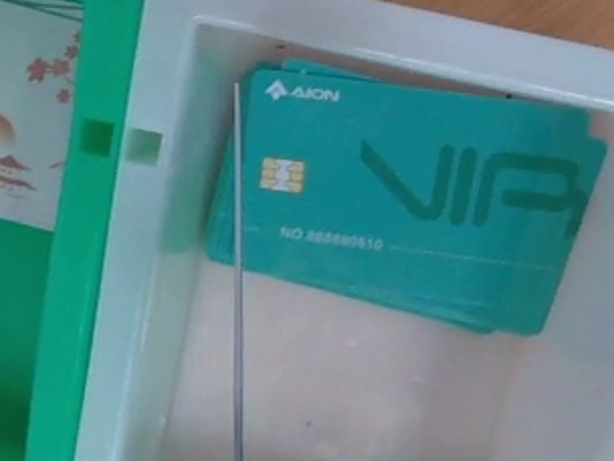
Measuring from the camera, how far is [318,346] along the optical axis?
240 millimetres

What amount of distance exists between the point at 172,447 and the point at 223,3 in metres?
0.155

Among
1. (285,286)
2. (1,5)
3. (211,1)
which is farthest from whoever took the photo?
(285,286)

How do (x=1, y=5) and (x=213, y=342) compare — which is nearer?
(x=1, y=5)

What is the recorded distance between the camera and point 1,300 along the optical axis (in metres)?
0.240

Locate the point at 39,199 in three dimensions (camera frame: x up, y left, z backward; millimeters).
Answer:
(9, 74, -214)

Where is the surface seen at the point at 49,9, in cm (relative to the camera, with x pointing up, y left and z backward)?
(5.6, 6.5, -19.9)

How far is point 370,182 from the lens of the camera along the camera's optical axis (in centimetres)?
21.0

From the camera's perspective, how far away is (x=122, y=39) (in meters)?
0.148

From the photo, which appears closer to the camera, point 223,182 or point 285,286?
point 223,182

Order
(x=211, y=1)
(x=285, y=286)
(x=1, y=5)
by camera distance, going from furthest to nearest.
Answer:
(x=285, y=286)
(x=1, y=5)
(x=211, y=1)

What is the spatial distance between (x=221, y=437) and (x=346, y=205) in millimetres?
89

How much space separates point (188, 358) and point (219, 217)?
5.2 cm

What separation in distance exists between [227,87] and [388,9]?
57mm

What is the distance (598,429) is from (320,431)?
0.316 ft

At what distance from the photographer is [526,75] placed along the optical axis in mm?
148

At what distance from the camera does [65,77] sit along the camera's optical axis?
20.5 centimetres

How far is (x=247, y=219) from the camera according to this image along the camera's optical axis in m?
0.213

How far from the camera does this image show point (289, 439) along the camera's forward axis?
0.812 feet

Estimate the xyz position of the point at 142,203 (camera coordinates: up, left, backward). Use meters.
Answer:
(0.005, 0.032, -0.154)

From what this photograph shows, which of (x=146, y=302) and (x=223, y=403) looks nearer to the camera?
(x=146, y=302)

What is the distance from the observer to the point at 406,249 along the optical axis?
214 mm

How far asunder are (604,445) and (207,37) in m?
0.115
